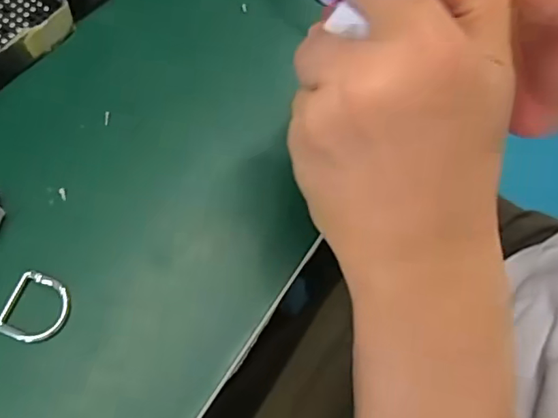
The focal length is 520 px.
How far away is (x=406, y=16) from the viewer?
187 millimetres

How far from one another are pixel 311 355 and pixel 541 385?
144 mm

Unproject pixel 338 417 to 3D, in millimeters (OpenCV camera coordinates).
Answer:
(39, 147, 380)

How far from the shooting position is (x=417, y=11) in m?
0.188

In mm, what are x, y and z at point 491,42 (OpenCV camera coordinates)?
(82, -66, 218)

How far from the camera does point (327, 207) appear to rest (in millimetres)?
229

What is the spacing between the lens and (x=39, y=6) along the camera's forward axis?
31.4 centimetres

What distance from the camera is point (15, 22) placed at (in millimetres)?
305

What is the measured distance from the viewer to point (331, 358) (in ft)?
1.306

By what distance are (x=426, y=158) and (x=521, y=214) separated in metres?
0.327

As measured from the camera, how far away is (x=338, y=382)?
392 millimetres

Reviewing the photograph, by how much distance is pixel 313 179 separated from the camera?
0.224m

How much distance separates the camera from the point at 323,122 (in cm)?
20.2

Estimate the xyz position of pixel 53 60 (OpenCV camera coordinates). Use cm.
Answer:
(-14.7, -9.7, 31.7)
